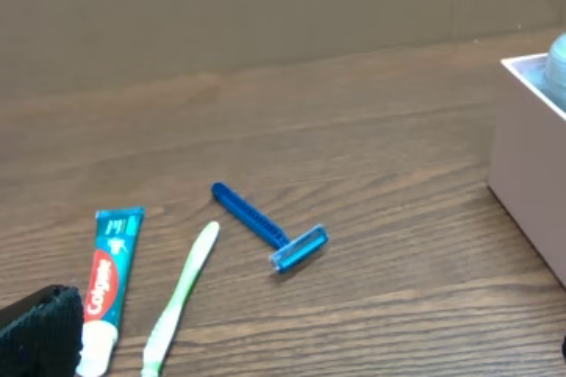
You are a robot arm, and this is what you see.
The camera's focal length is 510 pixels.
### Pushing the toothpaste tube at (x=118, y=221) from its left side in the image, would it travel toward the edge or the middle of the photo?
The middle.

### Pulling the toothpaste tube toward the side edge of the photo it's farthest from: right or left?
Right.

